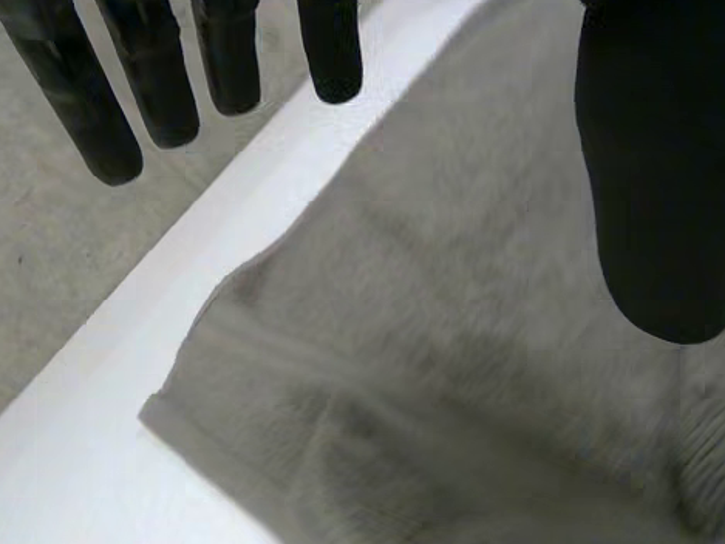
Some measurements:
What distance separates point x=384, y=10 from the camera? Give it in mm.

About 829 mm

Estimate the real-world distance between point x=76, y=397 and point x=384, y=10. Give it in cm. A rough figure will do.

About 63 cm

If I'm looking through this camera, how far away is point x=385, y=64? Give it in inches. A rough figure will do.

About 25 in

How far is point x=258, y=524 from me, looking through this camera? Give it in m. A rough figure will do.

About 0.27 m

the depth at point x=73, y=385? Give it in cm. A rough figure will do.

About 56 cm

